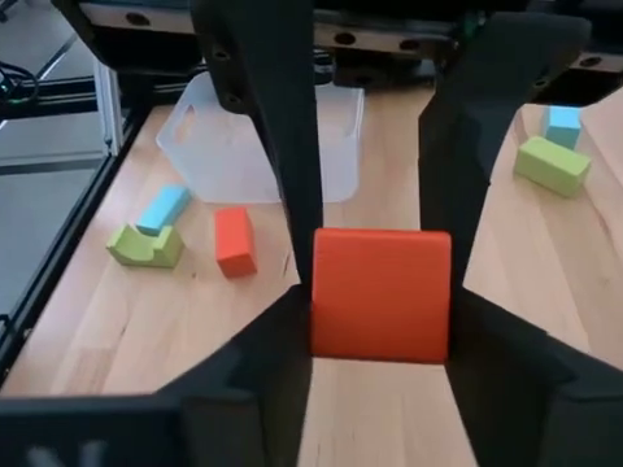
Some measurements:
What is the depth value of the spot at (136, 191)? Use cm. 49.4 centimeters
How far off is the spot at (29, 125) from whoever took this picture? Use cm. 222.2 centimeters
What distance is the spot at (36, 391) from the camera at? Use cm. 35.0 centimeters
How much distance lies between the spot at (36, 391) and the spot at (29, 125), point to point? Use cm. 233.8 centimeters
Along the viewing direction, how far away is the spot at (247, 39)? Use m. 0.104 meters
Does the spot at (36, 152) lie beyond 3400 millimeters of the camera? no
